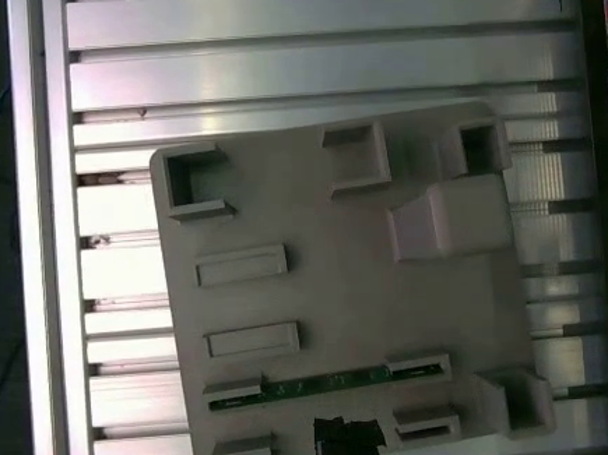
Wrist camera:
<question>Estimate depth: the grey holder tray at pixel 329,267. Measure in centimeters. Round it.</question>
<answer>34 centimeters</answer>
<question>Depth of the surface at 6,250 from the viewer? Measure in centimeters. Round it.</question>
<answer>117 centimeters</answer>
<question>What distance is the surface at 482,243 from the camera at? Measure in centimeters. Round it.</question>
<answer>20 centimeters</answer>
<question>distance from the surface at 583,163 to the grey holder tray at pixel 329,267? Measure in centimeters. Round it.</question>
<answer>18 centimeters</answer>
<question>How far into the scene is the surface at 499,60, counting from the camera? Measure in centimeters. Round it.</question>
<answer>35 centimeters</answer>
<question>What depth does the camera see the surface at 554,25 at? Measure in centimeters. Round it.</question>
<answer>36 centimeters</answer>
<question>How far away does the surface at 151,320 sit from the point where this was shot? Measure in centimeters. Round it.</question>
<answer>35 centimeters</answer>
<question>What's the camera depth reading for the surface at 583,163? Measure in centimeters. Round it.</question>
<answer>35 centimeters</answer>
